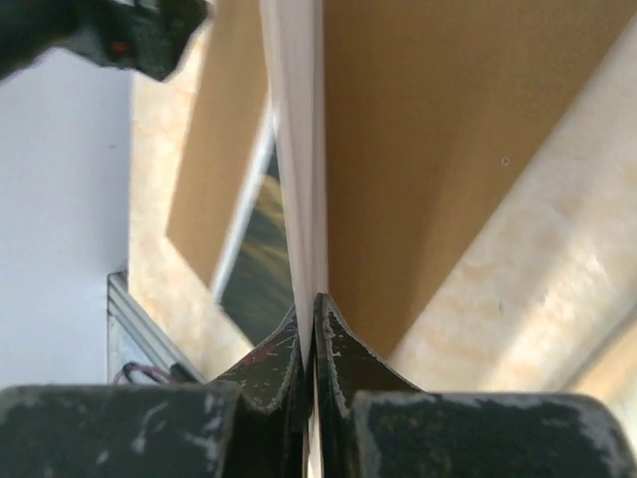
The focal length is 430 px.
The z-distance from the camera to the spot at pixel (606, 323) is 219 millimetres.
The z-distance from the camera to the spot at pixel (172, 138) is 483 millimetres.
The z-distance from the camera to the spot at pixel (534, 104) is 224 millimetres.
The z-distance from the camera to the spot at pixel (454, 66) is 249 millimetres.
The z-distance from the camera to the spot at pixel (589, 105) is 207 millimetres.
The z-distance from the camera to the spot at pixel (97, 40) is 283 millimetres.
